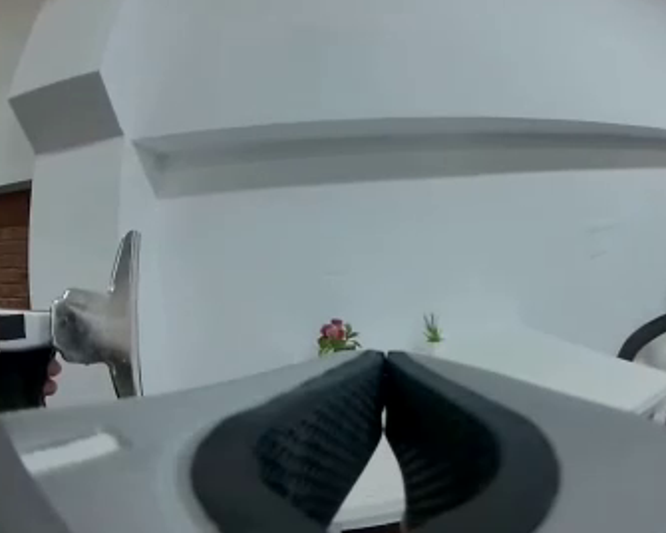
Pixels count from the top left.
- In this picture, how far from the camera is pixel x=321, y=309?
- 0.979m.
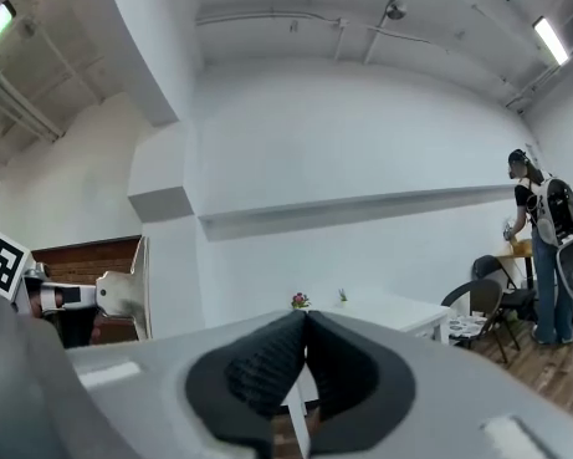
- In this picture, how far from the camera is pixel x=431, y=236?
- 1.355m.
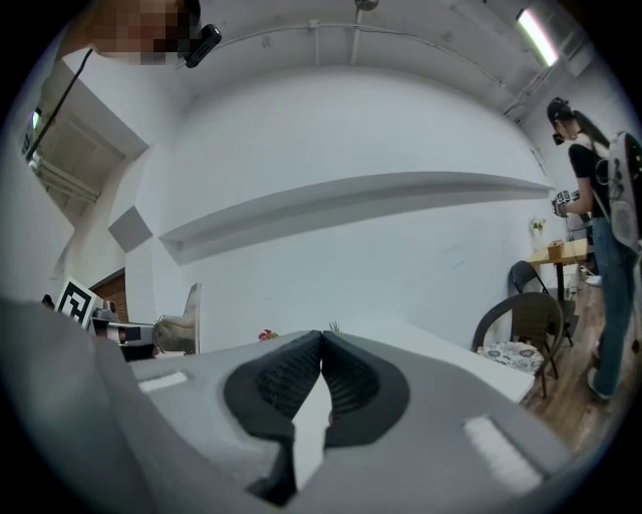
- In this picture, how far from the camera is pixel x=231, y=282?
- 0.720m.
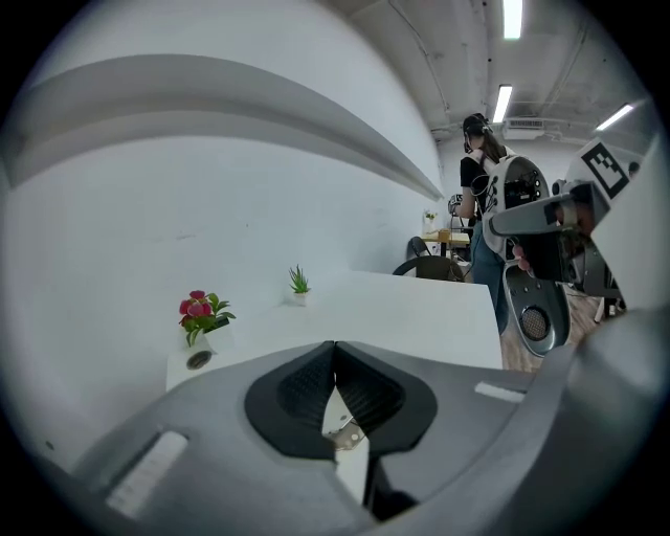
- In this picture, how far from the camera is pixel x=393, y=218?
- 1.247m.
